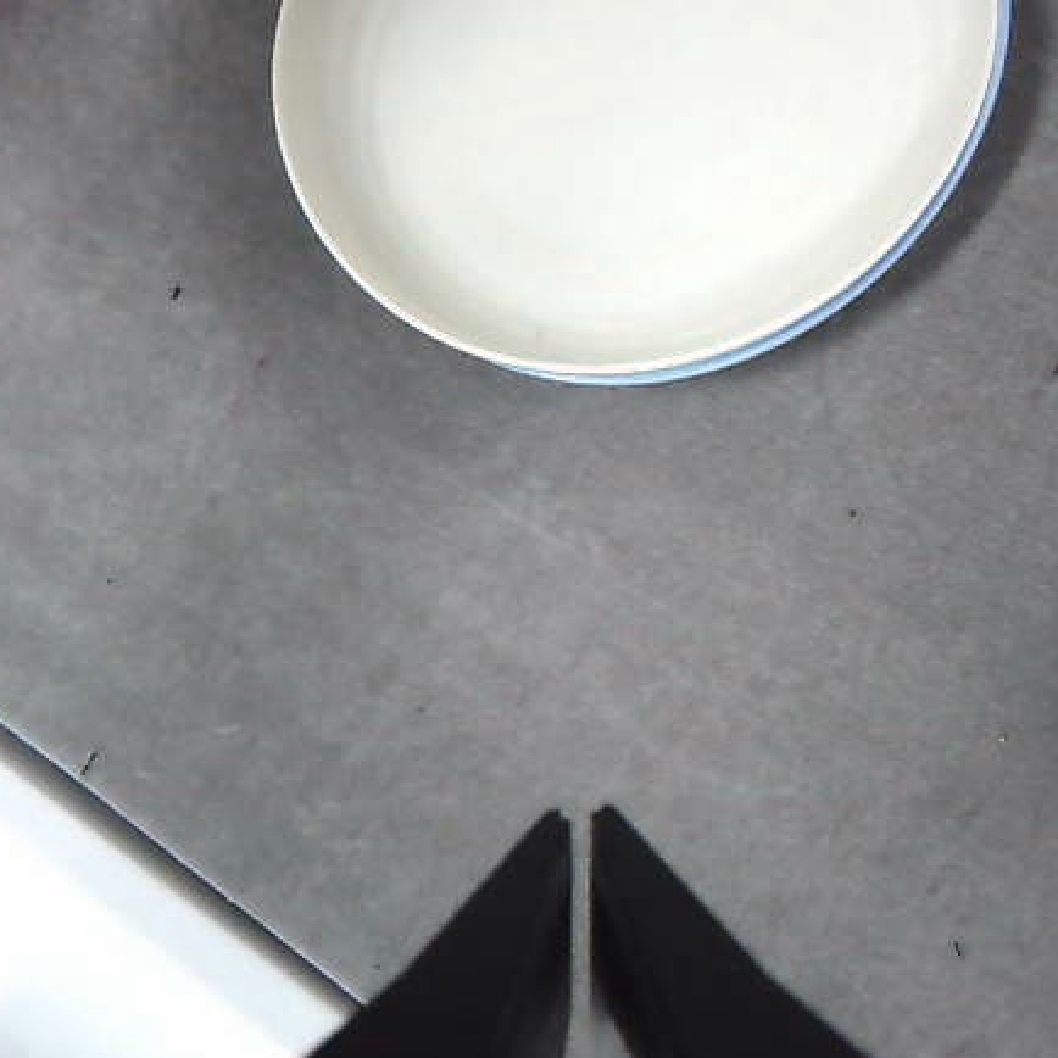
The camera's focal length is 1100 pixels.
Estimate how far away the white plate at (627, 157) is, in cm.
31.7
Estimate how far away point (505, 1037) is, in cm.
7.8
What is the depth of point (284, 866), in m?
0.334
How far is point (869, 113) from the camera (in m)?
0.311
